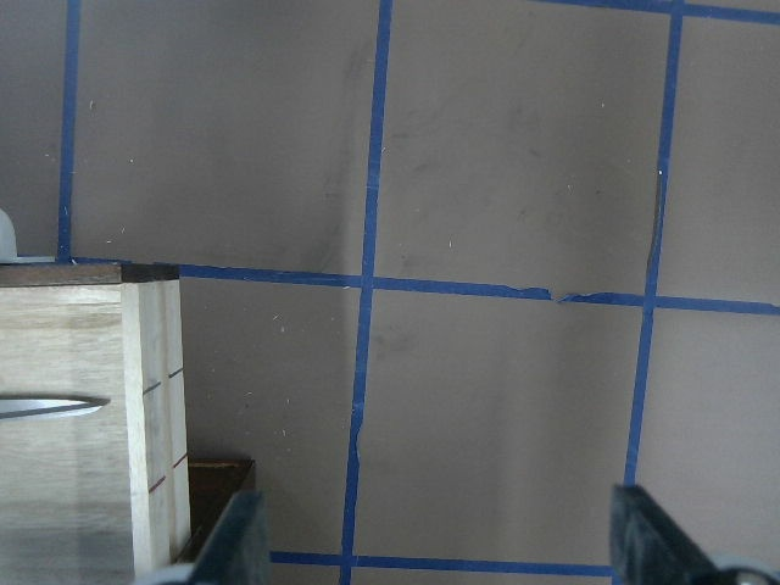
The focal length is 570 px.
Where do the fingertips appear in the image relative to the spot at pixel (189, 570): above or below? The fingertips appear above the spot at pixel (189, 570) in the image.
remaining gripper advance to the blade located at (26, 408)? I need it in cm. About 17.9 cm, forward only.
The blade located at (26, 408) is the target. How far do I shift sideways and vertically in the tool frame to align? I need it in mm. You'd move 237 mm left and 31 mm down.
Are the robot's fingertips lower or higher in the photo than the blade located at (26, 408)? The robot's fingertips are lower in the photo.
